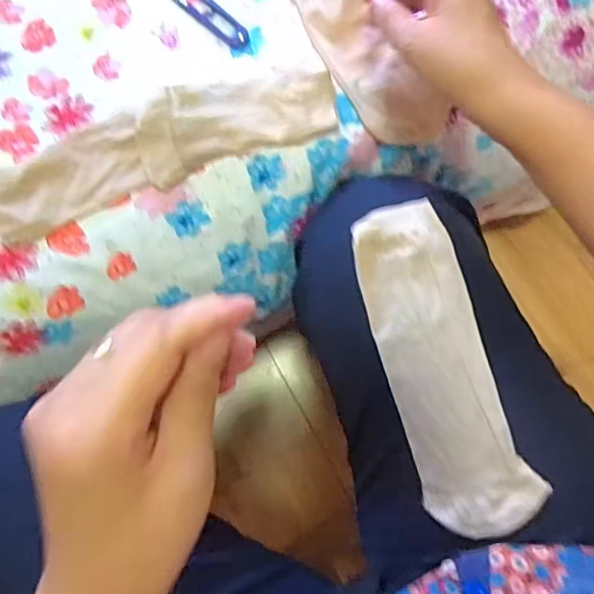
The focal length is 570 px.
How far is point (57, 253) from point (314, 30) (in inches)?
10.38

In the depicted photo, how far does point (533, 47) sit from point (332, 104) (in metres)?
0.18

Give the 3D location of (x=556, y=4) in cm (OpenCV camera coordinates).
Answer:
(21.3, -24.0, 45.6)

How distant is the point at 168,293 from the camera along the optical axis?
46.5cm

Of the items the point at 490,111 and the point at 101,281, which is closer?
the point at 490,111

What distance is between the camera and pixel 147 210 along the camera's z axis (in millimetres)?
433

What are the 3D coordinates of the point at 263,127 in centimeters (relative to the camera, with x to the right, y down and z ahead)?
(-2.6, -13.0, 42.6)

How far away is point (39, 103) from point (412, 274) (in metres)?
0.31

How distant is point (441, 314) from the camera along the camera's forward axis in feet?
1.27

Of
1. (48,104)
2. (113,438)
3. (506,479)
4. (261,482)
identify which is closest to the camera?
(113,438)

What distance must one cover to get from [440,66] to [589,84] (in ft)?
0.81

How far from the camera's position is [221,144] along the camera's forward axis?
42.1 cm

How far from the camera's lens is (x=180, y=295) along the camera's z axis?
47.0cm

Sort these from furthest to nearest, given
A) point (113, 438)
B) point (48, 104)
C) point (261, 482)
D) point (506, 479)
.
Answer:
1. point (261, 482)
2. point (48, 104)
3. point (506, 479)
4. point (113, 438)

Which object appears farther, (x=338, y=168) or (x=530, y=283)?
(x=530, y=283)

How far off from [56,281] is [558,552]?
0.39m

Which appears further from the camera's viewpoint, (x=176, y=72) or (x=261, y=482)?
(x=261, y=482)

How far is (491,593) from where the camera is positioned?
1.139 ft

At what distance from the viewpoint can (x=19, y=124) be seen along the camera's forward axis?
1.395 ft

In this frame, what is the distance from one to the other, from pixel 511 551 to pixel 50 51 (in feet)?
1.58

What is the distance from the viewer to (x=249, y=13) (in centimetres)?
44.8

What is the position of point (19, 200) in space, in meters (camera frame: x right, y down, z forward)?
(-0.206, -0.072, 0.413)

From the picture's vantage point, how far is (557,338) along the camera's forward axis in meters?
0.90
